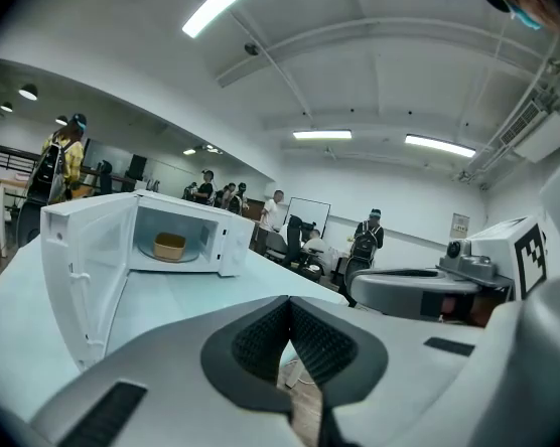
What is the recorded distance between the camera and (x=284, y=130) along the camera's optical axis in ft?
11.179

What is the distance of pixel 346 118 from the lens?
251.9 centimetres

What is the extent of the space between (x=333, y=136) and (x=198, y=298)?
3.148 meters

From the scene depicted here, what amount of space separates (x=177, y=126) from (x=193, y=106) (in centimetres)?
50.3

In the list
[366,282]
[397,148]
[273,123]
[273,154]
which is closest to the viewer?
[366,282]

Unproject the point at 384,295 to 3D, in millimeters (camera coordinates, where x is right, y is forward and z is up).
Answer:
(79, 95, -56)

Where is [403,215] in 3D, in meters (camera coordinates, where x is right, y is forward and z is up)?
(2.824, 2.881, 0.171)

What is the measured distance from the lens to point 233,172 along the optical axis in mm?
5077

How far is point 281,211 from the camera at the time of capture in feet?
14.532

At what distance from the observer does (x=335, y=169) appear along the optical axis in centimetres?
376.5

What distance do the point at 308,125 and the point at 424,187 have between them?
309.3 centimetres

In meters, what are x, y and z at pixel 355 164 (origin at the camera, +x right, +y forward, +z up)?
(1.929, 3.526, 1.537)

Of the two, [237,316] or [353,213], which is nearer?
[237,316]

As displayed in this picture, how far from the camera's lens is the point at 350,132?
2296 mm

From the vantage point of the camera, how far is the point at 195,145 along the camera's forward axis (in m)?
4.511

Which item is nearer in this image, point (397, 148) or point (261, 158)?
point (397, 148)

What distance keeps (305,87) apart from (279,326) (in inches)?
132.75

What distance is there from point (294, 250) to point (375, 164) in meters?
3.087

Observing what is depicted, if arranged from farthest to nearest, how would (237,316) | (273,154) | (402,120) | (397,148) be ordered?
(273,154) → (397,148) → (402,120) → (237,316)

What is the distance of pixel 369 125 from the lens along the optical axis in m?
2.320

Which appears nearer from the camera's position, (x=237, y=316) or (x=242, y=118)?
(x=237, y=316)

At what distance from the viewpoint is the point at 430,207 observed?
2570 millimetres

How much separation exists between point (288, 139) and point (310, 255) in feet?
11.348
